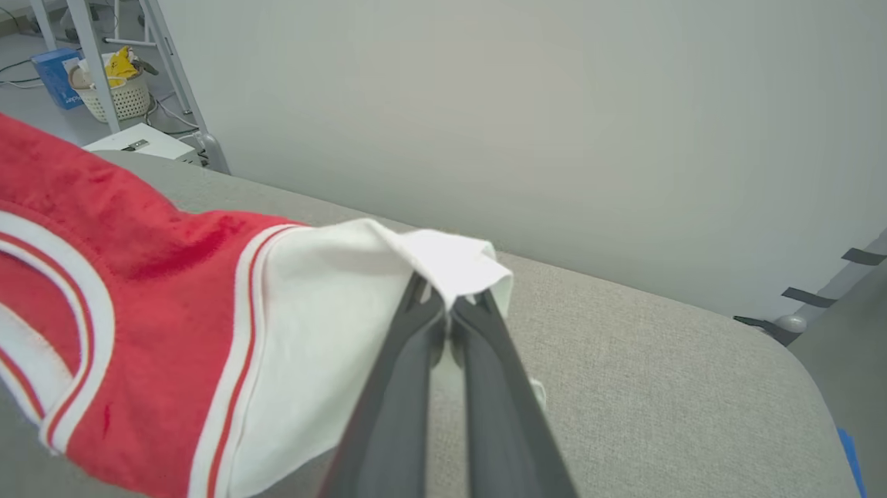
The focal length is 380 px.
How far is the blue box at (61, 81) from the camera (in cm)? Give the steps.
Real size ~ 21.6 cm
Edges: (53, 51), (70, 108)
Apparent size = sqrt((70 - 53)**2 + (108 - 51)**2) = 59 px
Depth = focal length * real size / apparent size = 380 * 21.6 / 59 = 139.1 cm
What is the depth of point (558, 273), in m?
0.459
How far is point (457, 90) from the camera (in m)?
0.556
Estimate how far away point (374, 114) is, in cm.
64.6
